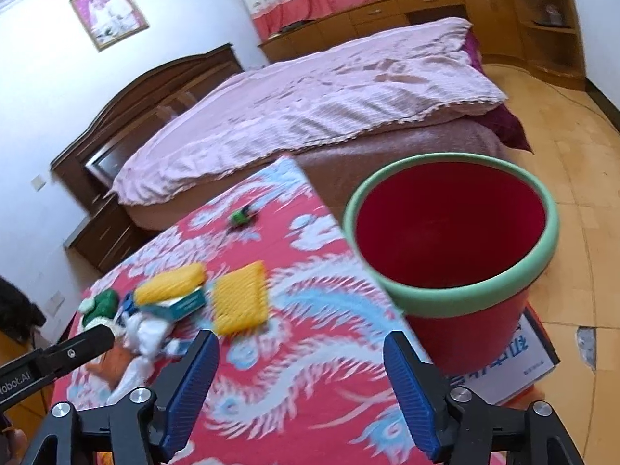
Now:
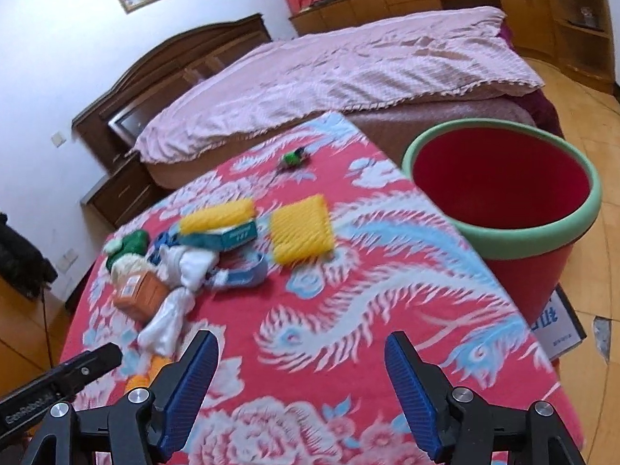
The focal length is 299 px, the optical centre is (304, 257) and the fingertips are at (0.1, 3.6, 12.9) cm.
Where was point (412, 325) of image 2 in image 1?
[331, 401]
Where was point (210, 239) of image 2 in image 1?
[162, 309]
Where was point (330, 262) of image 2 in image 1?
[265, 333]
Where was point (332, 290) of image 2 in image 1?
[265, 363]
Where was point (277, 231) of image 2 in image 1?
[219, 302]
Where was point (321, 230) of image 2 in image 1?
[256, 303]
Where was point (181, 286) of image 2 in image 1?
[140, 355]
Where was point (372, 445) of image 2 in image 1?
out of view
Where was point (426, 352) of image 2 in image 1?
[342, 427]
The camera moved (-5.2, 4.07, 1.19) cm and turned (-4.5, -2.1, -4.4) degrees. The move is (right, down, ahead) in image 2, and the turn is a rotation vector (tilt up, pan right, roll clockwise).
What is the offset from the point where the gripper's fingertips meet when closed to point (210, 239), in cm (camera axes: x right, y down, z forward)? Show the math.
In image 1: (162, 309)
Lens distortion: too large to triangulate
Depth ≈ 29.5 cm
Right of the camera ≈ -9.7 cm
Down from the camera ≈ -1.9 cm
Offset = (right, down, depth) - fingertips = (-9.7, -1.9, 29.5) - (0.1, 3.6, 12.9) = (-9.8, -5.5, 16.6) cm
Between the fingers? no
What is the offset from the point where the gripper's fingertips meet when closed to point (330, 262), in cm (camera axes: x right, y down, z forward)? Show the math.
In image 1: (265, 333)
Lens distortion: small
Corrected for the turn = (265, 333) rotated by (4.5, 2.1, 4.4) degrees = (272, 305)
Parallax in x = 272 - 330 = -58 px
Pixels from centre = 272 - 304 = -32 px
Depth = (focal length × move right - pixels from centre × move ahead) / parallax = (299 × (-5.2) - (-32) × 1.19) / (-58) = (-1554.8 - (-38.08)) / (-58) = -1516.72 / (-58) = 26.2 cm
Right of the camera = (x - centre x) × depth / focal length = (330 - 304) × 26.2 / 299 = 2.3 cm
Down from the camera = (y - centre y) × depth / focal length = (262 - 257) × 26.2 / 299 = 0.4 cm
Offset = (right, down, depth) - fingertips = (2.3, 0.4, 26.2) - (0.1, 3.6, 12.9) = (2.2, -3.2, 13.3) cm
Between the fingers? no
